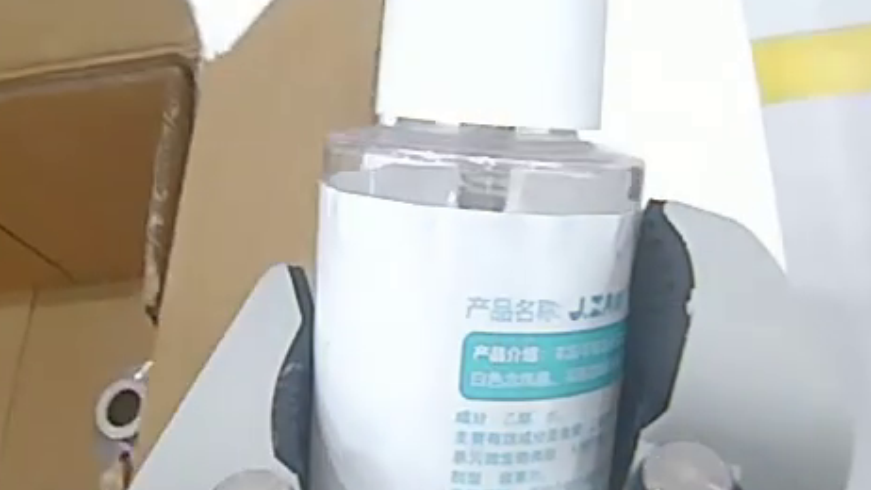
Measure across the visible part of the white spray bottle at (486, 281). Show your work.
Actual span ~ 3.8 cm
Endpoints: (315, 263), (626, 297)
Span in the image = sqrt((626 - 315)**2 + (297 - 263)**2) = 313 px
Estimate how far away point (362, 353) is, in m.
0.11
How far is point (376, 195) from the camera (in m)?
0.10
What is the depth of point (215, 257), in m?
0.26
